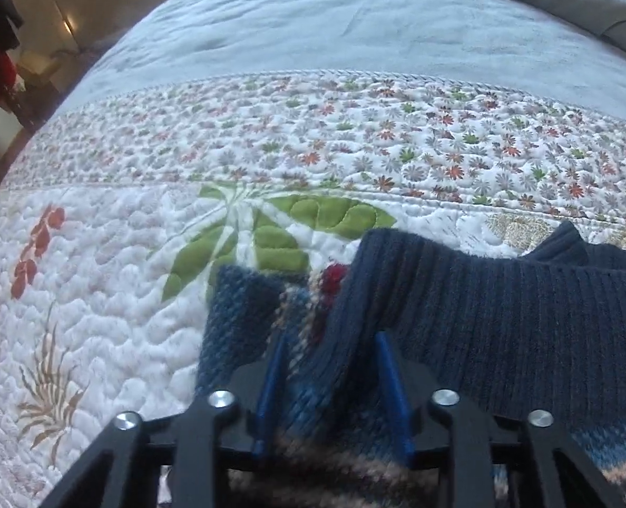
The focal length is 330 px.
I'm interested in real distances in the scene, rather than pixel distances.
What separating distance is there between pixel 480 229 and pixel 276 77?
0.227m

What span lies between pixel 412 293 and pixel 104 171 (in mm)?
260

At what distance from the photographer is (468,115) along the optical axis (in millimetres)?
213

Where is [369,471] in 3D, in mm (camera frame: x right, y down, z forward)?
(18, 76, 93)

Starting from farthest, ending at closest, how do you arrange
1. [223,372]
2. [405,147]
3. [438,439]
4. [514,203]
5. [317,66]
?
1. [317,66]
2. [405,147]
3. [514,203]
4. [223,372]
5. [438,439]

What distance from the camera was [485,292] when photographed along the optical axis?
0.397 ft

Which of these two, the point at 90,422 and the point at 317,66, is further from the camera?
the point at 317,66

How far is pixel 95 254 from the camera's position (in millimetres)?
183

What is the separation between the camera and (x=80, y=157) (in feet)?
0.830

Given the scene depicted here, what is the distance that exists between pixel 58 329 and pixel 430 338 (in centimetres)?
21.7

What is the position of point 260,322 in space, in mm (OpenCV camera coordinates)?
(-21, 27, 124)

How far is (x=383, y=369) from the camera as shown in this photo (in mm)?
96

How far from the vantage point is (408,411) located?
72 millimetres

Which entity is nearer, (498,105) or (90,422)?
(90,422)

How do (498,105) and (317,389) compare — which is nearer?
(317,389)

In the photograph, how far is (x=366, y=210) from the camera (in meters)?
0.176

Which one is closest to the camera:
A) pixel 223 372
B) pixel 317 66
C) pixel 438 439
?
pixel 438 439

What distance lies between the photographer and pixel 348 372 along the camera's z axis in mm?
109

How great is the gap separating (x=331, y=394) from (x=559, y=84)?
1.155ft

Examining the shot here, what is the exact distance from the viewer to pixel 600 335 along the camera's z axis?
0.096 meters

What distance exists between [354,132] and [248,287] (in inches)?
5.54

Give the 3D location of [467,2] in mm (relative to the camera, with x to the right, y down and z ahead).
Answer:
(234, -397, 346)

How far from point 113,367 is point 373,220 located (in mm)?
164
